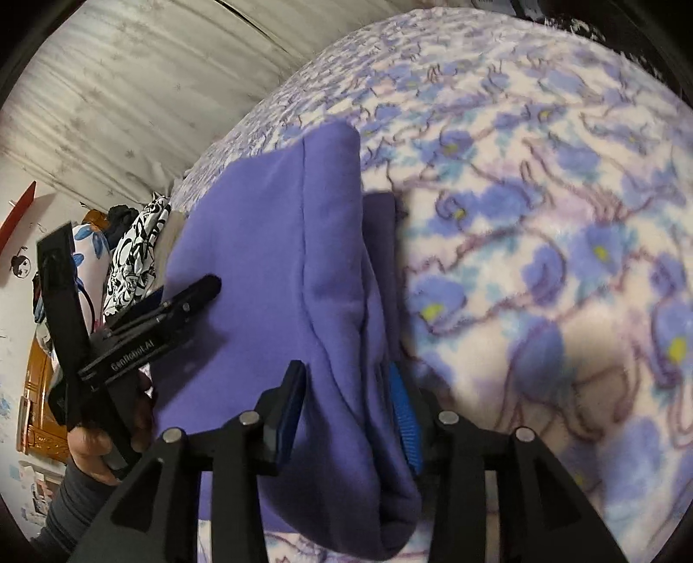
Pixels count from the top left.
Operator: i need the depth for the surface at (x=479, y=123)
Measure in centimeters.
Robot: 19.4 centimeters.
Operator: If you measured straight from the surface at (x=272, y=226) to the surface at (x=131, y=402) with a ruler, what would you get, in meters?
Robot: 0.169 meters.
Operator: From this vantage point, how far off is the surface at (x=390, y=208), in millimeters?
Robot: 211 millimeters.
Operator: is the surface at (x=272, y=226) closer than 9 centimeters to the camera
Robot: No.
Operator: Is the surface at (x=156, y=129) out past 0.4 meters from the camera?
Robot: Yes.
